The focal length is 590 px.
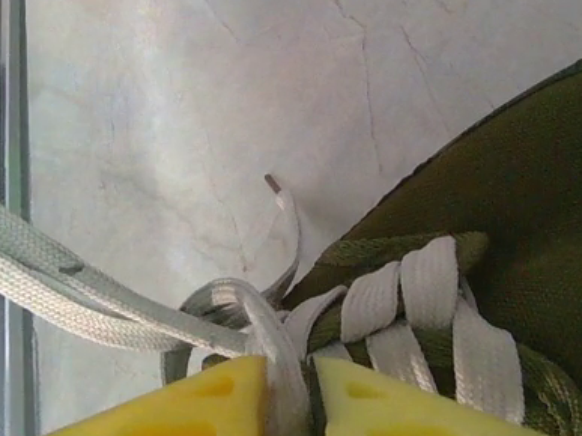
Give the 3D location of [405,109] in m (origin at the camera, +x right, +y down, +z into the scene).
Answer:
(0.039, -0.037, 0.200)

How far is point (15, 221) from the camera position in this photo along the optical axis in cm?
11.8

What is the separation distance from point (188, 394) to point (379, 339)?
0.045 metres

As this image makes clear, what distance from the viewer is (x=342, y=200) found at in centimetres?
20.9

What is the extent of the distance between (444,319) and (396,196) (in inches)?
1.99

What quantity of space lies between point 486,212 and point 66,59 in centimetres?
32.3

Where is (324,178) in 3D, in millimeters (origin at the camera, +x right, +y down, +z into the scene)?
(12, -15, 217)

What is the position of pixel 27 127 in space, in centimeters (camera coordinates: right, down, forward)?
(-17.7, -6.1, 39.0)

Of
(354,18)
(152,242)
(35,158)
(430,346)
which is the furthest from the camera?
(35,158)

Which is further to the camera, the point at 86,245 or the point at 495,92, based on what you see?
the point at 86,245

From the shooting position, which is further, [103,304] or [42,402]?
[42,402]

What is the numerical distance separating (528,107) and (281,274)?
0.110 meters

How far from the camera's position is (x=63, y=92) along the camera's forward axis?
0.368 metres

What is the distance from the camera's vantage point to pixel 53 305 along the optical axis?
0.387 ft

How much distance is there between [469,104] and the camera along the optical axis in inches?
7.29

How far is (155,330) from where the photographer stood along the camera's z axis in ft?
0.404

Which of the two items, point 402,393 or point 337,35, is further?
point 337,35

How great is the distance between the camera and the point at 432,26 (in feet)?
0.657

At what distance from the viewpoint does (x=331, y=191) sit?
21.3 centimetres

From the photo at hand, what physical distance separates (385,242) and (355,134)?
0.234ft

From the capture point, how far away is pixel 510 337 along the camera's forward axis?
0.108 meters

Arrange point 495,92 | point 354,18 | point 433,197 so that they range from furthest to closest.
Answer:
point 354,18, point 495,92, point 433,197

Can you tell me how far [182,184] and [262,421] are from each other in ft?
0.647
